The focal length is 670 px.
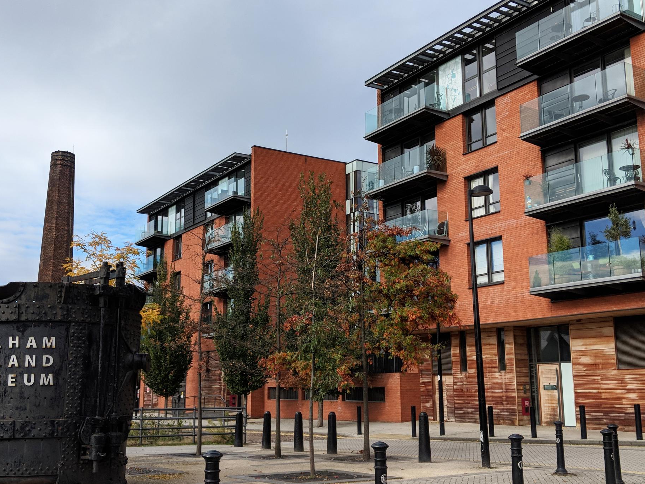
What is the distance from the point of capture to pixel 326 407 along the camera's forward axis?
37.8 metres

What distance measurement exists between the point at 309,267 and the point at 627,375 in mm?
14049

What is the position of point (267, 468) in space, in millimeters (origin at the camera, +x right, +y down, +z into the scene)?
(-1170, 4814, 14126)

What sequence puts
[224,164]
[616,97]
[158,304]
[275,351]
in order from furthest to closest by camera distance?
[224,164]
[158,304]
[616,97]
[275,351]

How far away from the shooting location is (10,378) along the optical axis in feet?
31.4

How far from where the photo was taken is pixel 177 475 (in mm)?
12811

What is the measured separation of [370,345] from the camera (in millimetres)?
16319

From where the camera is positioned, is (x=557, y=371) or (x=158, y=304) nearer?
(x=557, y=371)

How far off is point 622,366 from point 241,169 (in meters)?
25.9

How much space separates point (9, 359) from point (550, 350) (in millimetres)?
22092

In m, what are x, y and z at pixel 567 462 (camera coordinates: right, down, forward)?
(5.38, 4.85, 14.80)

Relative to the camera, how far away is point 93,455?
958 cm

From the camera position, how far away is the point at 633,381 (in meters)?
23.0

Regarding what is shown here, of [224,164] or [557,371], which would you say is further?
[224,164]

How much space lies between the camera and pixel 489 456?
14.7 metres

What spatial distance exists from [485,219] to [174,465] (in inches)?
695

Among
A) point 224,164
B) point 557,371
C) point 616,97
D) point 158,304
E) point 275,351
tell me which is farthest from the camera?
point 224,164

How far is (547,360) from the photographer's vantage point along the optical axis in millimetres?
26879

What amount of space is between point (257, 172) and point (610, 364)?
2289cm

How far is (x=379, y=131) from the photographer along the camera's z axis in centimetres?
3272

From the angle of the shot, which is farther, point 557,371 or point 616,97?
point 557,371

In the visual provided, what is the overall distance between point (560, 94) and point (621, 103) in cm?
258

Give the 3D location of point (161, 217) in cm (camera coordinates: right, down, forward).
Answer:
(-1308, -201, 5397)
